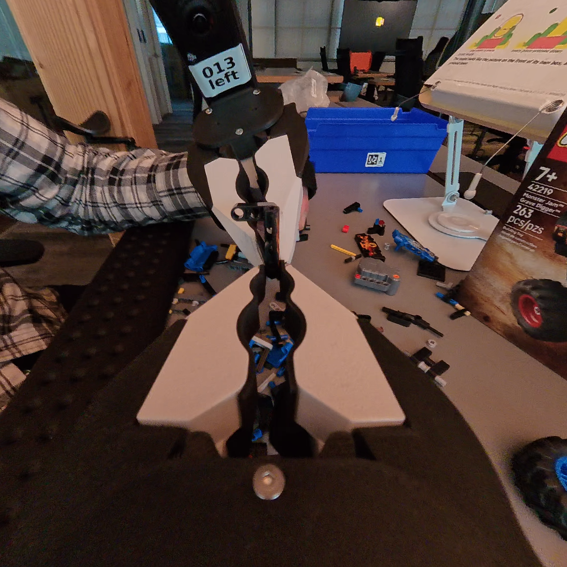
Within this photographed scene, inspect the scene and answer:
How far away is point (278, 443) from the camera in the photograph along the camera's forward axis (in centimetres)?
19.5

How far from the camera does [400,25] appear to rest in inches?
198.80

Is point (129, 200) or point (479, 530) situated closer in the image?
point (479, 530)

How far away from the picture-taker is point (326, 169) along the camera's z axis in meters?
0.645

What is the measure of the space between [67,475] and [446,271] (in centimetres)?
40.6

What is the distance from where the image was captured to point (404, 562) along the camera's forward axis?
4.0 cm

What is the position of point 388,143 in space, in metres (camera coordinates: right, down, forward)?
(0.225, -0.300, 0.608)

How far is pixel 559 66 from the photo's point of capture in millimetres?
293

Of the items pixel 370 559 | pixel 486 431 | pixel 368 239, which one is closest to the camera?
pixel 370 559

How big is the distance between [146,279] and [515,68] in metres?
0.484

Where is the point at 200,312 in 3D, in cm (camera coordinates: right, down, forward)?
(-3.0, 1.0, 9.5)

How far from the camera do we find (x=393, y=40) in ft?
17.125

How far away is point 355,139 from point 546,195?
0.450m

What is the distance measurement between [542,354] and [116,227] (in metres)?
0.520

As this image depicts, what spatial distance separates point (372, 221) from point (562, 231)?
0.875ft

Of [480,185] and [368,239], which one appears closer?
[368,239]

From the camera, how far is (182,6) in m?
0.154

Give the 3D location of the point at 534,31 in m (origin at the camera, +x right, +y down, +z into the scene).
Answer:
(0.294, -0.295, 0.344)

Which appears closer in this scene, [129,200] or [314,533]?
[314,533]

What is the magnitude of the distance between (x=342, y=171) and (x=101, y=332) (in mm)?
594

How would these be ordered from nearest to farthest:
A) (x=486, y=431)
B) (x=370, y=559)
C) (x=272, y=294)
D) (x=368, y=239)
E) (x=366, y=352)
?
(x=370, y=559), (x=366, y=352), (x=486, y=431), (x=272, y=294), (x=368, y=239)

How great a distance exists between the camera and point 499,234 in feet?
0.844

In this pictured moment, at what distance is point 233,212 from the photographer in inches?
5.29
